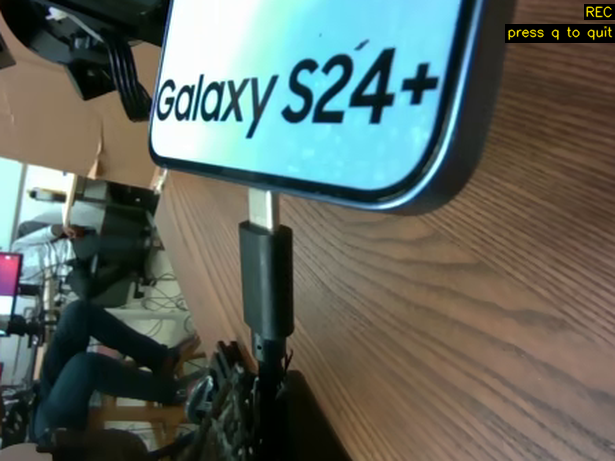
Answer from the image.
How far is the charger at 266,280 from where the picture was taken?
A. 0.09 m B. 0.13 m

A

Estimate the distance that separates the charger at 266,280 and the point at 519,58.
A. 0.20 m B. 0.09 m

A

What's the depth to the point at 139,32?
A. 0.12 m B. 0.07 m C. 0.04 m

A

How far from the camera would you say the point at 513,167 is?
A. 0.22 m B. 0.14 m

A

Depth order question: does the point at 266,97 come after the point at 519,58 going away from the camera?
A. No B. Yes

A

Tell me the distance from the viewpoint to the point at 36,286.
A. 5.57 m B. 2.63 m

B

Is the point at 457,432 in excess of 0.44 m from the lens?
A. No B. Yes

A

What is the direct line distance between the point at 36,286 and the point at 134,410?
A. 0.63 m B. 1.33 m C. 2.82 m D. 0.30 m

B

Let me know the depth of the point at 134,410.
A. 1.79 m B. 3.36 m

A

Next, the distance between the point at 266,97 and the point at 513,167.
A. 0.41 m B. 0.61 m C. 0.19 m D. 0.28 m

C

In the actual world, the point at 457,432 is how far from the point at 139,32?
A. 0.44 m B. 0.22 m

B

